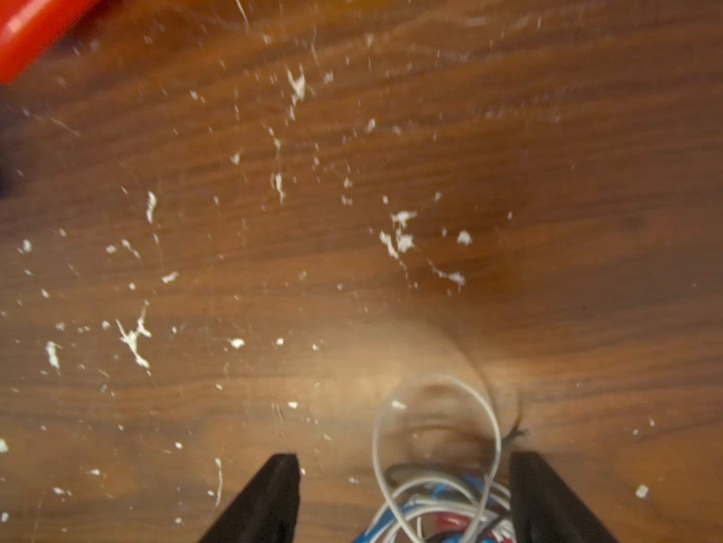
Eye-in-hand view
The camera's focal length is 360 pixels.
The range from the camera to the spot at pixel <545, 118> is 131 millimeters.
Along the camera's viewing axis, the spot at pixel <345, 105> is 151 millimeters out.
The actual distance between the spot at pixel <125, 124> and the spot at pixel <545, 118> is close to 188 millimeters.
